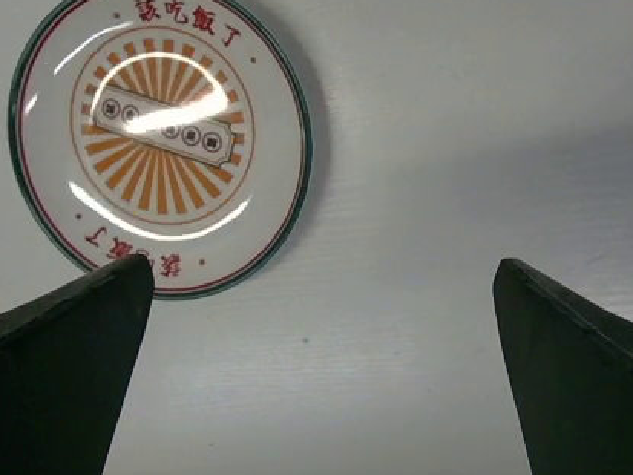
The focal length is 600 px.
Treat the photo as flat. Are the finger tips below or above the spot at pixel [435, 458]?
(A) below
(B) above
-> B
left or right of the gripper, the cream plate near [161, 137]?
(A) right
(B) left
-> B
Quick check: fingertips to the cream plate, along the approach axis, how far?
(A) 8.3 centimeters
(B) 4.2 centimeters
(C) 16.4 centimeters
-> C
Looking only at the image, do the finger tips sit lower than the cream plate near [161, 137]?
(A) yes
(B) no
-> A
